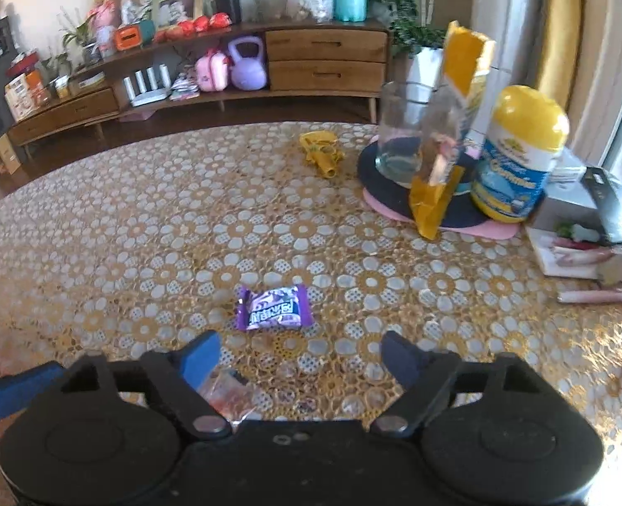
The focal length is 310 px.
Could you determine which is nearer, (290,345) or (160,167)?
(290,345)

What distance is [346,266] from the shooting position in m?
0.208

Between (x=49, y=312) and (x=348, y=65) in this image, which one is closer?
(x=49, y=312)

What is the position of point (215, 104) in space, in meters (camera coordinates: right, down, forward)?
(-0.531, -0.841, 1.548)

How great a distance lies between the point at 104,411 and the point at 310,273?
163 millimetres

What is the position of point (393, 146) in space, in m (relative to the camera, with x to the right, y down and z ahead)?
(0.070, -0.091, 0.247)

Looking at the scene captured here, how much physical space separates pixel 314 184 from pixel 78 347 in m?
0.233

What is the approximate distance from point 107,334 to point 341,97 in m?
1.613

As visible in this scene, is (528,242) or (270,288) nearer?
(270,288)

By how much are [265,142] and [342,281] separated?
0.644 ft

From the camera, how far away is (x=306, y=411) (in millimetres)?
147

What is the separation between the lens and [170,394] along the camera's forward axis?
0.064 meters

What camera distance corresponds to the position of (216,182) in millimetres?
276

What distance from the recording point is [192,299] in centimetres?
19.4

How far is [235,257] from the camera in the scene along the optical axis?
21.5cm

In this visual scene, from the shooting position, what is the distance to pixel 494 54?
0.926m

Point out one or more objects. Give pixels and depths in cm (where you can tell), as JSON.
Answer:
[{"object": "glass", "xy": [407, 145]}, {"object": "purple candy", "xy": [274, 308], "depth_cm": 17.7}, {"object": "remote", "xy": [608, 208]}, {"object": "yellow wrapper", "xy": [321, 152], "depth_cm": 28.5}, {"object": "upright yellow pouch", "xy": [445, 145], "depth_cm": 18.1}]

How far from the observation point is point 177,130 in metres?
1.403
